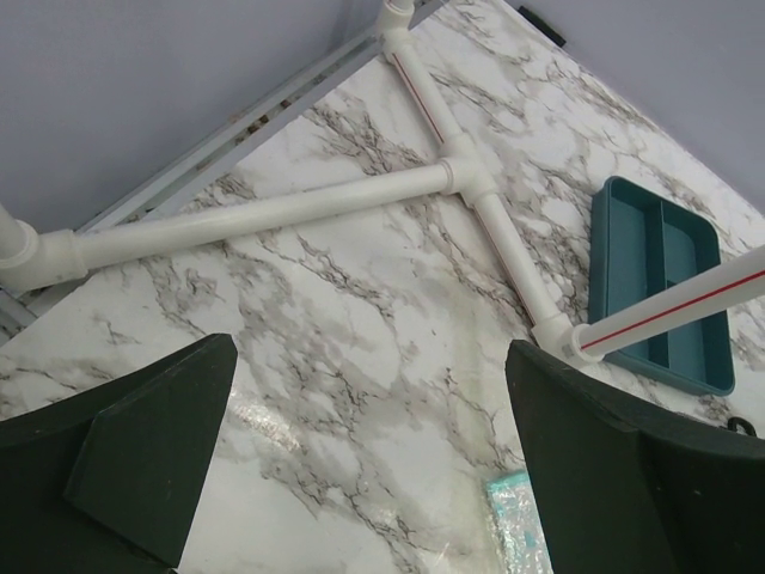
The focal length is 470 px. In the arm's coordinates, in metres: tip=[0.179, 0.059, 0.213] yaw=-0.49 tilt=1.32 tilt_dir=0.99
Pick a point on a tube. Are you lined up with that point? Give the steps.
Tube: at (734, 281)
Where the gripper would land if lowered vertically: (282, 436)
Offset right in the picture ≈ 0.221 m
Offset up in the picture ≈ 0.068 m
Picture right, in the arm's axes = (cos(yaw), sin(yaw)) = (cos(-0.49), sin(-0.49)) = (0.882, -0.471)
Picture up, in the arm's axes = (-sin(yaw), cos(yaw)) = (0.471, 0.882)
Move = offset right × picture right + offset up × picture up = 0.221 × (0.882, -0.471) + 0.068 × (0.471, 0.882) = (0.227, -0.044) m
Target = tip + move = (0.179, 0.059) + (0.227, -0.044) = (0.406, 0.015) m
Distance to move = √(0.227² + (-0.044)²) = 0.231 m
Lined up (within 0.02 m)? 0.231 ≥ 0.02, so no
